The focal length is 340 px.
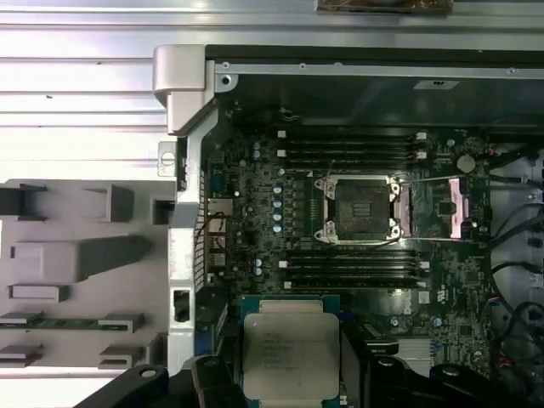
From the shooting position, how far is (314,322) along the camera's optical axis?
0.146 m

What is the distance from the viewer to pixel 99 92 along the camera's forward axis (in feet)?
1.267

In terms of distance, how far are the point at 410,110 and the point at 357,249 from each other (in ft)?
0.494

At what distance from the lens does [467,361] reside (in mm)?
363

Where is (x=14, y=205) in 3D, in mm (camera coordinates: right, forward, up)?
(-280, 362, 3)

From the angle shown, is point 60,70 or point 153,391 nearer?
point 153,391

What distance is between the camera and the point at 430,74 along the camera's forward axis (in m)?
0.220

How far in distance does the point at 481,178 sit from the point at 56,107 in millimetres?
489

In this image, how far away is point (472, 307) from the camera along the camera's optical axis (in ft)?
1.194

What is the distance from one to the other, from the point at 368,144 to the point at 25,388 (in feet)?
1.537

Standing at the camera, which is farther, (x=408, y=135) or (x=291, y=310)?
(x=408, y=135)

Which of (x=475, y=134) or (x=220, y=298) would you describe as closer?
(x=220, y=298)

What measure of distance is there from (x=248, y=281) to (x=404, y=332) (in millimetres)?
178

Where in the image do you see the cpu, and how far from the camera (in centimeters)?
(289, 352), 14.5 centimeters

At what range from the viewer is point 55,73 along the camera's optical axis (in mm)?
386

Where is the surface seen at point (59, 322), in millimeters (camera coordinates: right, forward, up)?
(-230, 361, -124)

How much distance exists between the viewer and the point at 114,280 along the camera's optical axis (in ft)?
1.221

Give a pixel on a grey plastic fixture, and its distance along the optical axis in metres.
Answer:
[77,256], 0.236 metres

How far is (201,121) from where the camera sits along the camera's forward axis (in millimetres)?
231
